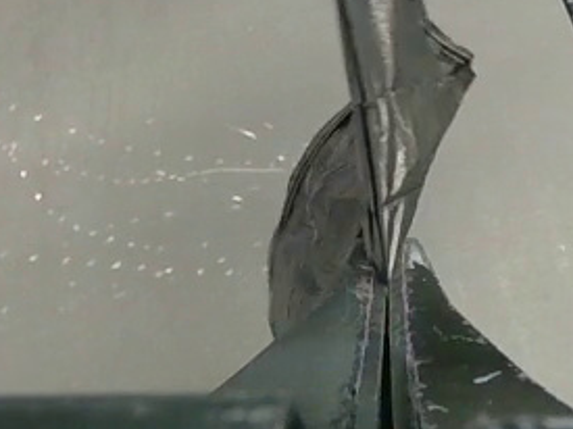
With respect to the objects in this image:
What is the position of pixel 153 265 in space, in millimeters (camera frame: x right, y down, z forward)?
(-58, 22, 371)

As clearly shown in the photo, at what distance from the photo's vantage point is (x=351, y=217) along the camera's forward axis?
14.1 centimetres

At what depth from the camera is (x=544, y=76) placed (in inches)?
14.83

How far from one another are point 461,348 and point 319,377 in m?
0.018

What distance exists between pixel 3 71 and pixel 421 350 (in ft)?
1.261

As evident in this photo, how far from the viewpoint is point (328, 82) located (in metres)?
0.396

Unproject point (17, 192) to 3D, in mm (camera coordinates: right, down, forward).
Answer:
(-125, -11, 399)

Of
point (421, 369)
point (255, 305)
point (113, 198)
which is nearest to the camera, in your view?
point (421, 369)

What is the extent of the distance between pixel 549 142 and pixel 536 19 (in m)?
0.071

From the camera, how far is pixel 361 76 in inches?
5.07

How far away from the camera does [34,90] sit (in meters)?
0.423

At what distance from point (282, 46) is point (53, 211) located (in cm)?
13.5

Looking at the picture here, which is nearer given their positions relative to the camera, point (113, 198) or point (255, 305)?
point (255, 305)

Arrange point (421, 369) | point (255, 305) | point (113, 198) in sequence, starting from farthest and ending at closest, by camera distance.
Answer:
point (113, 198) > point (255, 305) > point (421, 369)

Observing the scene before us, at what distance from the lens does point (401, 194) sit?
0.129 meters

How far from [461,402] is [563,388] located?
26.3 centimetres

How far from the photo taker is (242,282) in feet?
1.182

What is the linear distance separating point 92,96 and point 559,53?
0.232 m

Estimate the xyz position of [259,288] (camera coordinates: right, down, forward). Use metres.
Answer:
(-0.011, 0.031, 0.358)

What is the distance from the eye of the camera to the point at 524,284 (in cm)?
33.7

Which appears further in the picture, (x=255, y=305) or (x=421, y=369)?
(x=255, y=305)

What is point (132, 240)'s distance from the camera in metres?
0.378
